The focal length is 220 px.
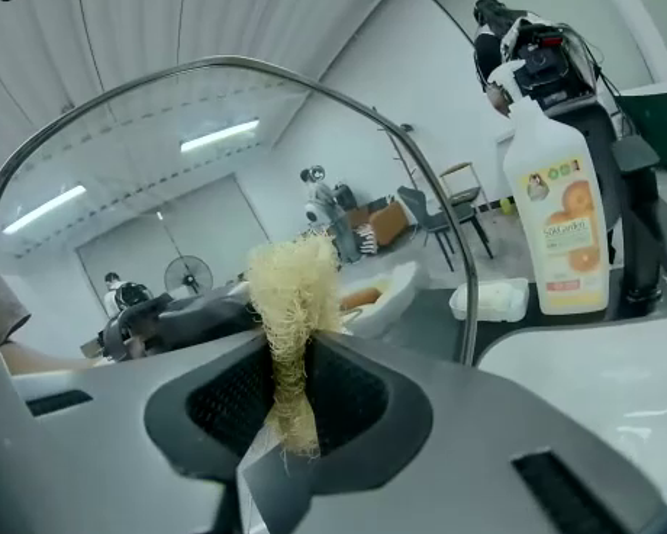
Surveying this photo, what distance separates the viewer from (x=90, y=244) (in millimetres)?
2517

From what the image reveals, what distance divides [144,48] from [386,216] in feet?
11.079

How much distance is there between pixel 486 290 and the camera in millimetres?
339

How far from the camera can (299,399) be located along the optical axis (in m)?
0.110

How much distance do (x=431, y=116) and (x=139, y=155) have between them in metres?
3.945

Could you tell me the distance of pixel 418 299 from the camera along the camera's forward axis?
48.4 centimetres

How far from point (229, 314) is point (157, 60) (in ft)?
8.143

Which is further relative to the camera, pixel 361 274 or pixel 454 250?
pixel 361 274

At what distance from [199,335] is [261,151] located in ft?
17.124

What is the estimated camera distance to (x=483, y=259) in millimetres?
1766

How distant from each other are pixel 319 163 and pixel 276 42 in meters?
2.188

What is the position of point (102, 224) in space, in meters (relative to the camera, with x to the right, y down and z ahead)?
(-4.121, -0.576, 2.574)

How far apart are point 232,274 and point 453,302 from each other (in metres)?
4.437

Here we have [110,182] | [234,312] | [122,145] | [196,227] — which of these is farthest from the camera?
[196,227]

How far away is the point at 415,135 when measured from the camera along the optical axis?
2.406 meters

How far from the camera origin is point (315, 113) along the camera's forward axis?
3.127 meters

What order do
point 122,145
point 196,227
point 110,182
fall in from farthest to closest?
point 196,227 > point 110,182 > point 122,145

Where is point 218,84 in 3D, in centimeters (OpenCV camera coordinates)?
(-132.9, -216.0, 180.8)

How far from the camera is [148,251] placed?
126.33 inches

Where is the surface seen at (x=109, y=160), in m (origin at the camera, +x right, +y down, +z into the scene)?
(-2.860, -1.261, 1.688)

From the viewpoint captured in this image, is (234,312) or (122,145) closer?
(234,312)

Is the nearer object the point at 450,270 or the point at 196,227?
the point at 450,270

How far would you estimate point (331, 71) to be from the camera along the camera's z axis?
8.123ft
